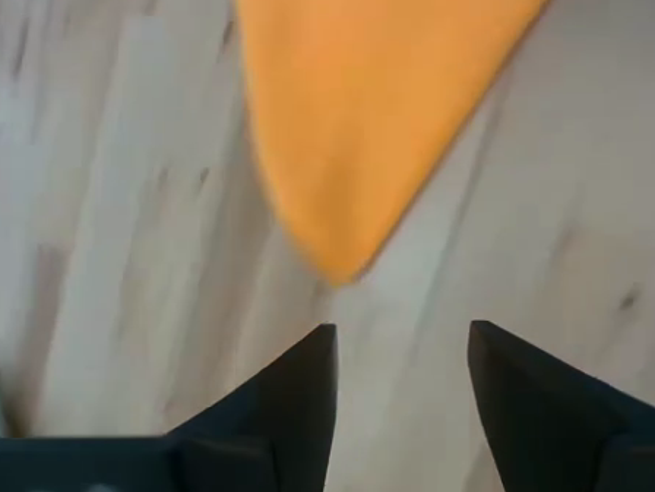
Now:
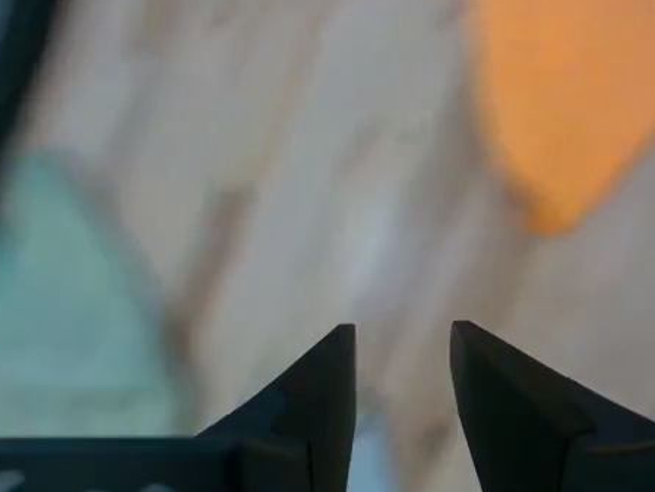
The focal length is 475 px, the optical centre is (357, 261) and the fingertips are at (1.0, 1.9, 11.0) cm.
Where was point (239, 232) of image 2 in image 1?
[61, 288]
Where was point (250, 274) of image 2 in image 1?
[76, 330]
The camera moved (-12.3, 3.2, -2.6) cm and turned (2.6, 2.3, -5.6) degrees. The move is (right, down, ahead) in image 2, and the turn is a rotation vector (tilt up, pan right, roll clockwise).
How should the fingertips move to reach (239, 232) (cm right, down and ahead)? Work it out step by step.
Same point in image 1: (61, 288)
Lens distortion: small
Without the rotation = (61, 288) rotated by (-2.6, -2.3, 5.6) degrees = (31, 280)
Disparity in x = 31 − 239 = -208 px
Pixels from centre = 31 − 357 = -326 px
Depth = (focal length × move right − pixels from centre × move ahead) / disparity = (475 × (-12.3) − (-326) × (-2.6)) / (-208) = (-5842.5 − 847.6) / (-208) = -6690.1 / (-208) = 32.2 cm
Right of the camera = (x − centre x) × depth / focal length = (239 − 357) × 32.2 / 475 = -8.0 cm
Down from the camera = (y − centre y) × depth / focal length = (232 − 261) × 32.2 / 475 = -2.0 cm
Offset = (right, down, depth) − fingertips = (-8.0, -2.0, 32.2) − (1.0, 1.9, 11.0) = (-9.0, -3.9, 21.2) cm
Is that point where the fingertips would close? no
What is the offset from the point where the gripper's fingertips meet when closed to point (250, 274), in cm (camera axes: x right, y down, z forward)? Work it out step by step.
Same point in image 1: (76, 330)
Lens distortion: small
Without the rotation = (76, 330) rotated by (-2.6, -2.3, 5.6) degrees = (41, 324)
Disparity in x = 41 − 250 = -209 px
Pixels from centre = 41 − 357 = -316 px
Depth = (focal length × move right − pixels from centre × move ahead) / disparity = (475 × (-12.3) − (-316) × (-2.6)) / (-209) = (-5842.5 − 821.6) / (-209) = -6664.1 / (-209) = 31.9 cm
Right of the camera = (x − centre x) × depth / focal length = (250 − 357) × 31.9 / 475 = -7.2 cm
Down from the camera = (y − centre y) × depth / focal length = (274 − 261) × 31.9 / 475 = 0.9 cm
Offset = (right, down, depth) − fingertips = (-7.2, 0.9, 31.9) − (1.0, 1.9, 11.0) = (-8.2, -1.0, 20.9) cm
Is that point where the fingertips would close? no
